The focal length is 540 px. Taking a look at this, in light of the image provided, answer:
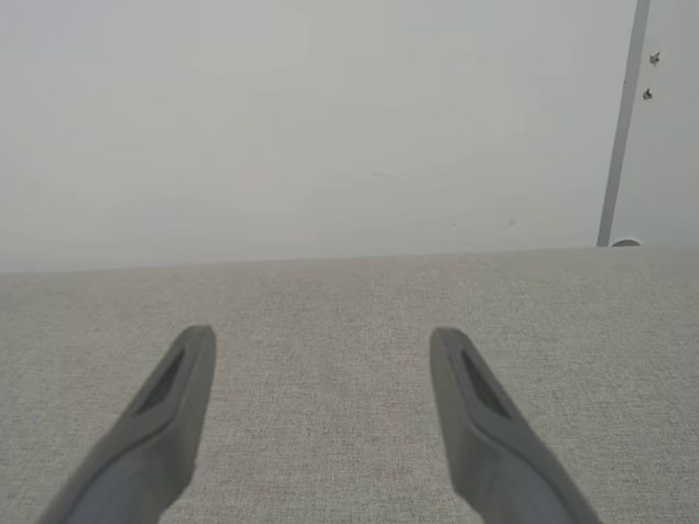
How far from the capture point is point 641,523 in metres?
0.240

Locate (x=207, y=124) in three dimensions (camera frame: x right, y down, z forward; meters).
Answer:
(-0.155, -0.151, 0.591)

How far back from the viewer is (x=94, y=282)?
46.6 centimetres

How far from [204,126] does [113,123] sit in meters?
0.101

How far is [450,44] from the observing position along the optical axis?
0.558m

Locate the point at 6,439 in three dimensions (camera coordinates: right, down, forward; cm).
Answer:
(-18.9, 9.9, 29.3)

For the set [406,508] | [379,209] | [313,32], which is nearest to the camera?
[406,508]

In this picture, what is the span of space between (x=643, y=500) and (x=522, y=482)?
0.716 feet

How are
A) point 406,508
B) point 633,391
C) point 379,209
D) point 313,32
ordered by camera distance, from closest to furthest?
point 406,508
point 633,391
point 313,32
point 379,209

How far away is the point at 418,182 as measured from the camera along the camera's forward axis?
0.629 metres

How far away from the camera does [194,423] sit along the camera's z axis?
0.093m

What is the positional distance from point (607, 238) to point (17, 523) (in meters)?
0.654

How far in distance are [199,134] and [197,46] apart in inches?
3.68

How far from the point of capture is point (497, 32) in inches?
21.79

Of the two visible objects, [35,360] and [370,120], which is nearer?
[35,360]

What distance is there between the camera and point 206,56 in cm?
55.6

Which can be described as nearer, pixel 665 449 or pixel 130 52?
pixel 665 449

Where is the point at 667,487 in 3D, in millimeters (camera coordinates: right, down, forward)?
(142, 101, 255)

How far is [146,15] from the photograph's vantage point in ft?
1.753

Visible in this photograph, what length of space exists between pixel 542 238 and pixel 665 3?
0.894 ft

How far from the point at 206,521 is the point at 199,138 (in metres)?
0.446

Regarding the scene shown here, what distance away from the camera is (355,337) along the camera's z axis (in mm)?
360

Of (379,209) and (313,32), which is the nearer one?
(313,32)
